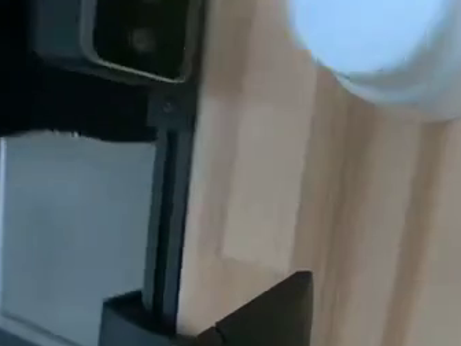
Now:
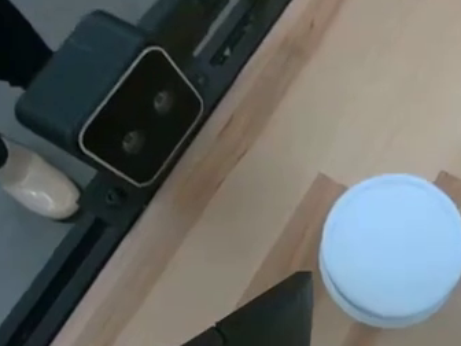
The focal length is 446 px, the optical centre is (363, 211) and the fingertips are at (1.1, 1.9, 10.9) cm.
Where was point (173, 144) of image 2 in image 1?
[183, 30]
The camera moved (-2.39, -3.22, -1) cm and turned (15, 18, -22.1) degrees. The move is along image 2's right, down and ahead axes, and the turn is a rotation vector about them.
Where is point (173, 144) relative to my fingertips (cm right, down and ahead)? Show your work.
Same point in image 1: (183, 30)
Lens distortion: small
With the camera's turn undone = (183, 30) rotated by (-15, -18, 22.1) degrees = (93, 51)
Parallax in y = 51 - 144 = -93 px
Pixels from centre = 51 - 211 = -160 px
Depth = (focal length × move down - pixels from centre × move ahead) / parallax = (446 × (-3.22) - (-160) × (-1)) / (-93) = (-1436.12 - 160) / (-93) = -1596.12 / (-93) = 17.2 cm
Right of the camera = (x - centre x) × depth / focal length = (173 - 363) × 17.2 / 446 = -7.3 cm
Down from the camera = (y - centre y) × depth / focal length = (144 - 211) × 17.2 / 446 = -2.6 cm
From the fingertips = (right, down, depth) - fingertips = (-7.3, -2.6, 17.2) - (1.1, 1.9, 10.9) = (-8.4, -4.5, 6.3) cm
Would the fingertips close on that exact spot? no
